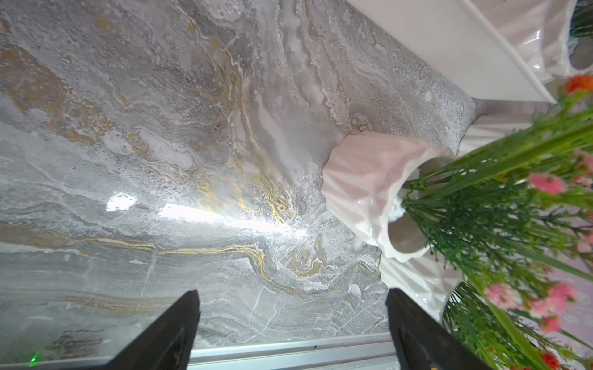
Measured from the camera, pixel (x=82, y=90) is 12.8 cm away.
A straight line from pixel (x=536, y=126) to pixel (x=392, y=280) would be 21.1 cm long.
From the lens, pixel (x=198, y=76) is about 14.7 cm away.
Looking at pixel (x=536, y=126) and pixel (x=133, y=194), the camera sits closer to pixel (x=536, y=126).
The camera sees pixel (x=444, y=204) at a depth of 13.3 cm.
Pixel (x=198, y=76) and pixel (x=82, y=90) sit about 6.8 cm from each other.
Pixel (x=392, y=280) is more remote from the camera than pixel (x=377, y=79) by 5.7 cm.
